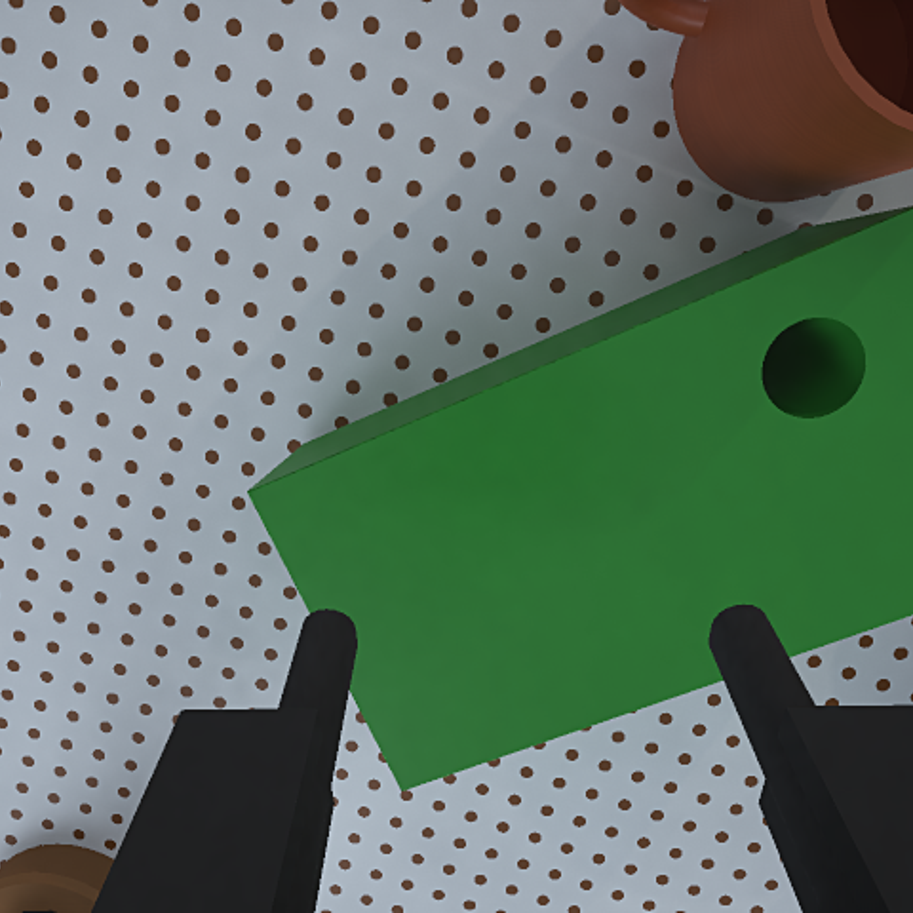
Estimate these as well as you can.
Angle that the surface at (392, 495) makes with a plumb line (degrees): 90
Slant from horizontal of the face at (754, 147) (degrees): 90
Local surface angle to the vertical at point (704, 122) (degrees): 0
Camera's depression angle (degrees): 76
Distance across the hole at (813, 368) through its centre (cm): 2.9
